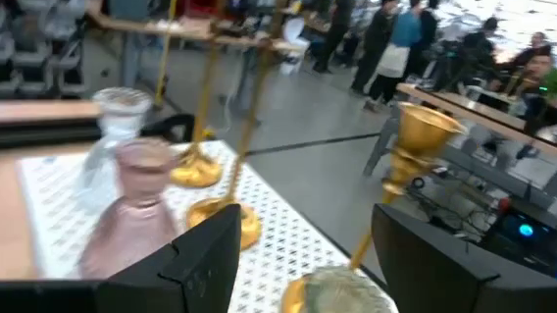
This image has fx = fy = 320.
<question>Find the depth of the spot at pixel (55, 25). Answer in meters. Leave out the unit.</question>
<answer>1.761</answer>
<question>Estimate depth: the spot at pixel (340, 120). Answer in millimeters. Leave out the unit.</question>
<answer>3976</answer>
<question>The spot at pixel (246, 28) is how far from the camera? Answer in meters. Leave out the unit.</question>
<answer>2.783</answer>
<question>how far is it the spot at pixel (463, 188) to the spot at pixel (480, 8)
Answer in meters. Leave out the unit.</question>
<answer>2.635</answer>
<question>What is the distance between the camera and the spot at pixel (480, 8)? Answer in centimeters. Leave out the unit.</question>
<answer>390.5</answer>
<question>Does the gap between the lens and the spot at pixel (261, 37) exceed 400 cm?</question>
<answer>no</answer>
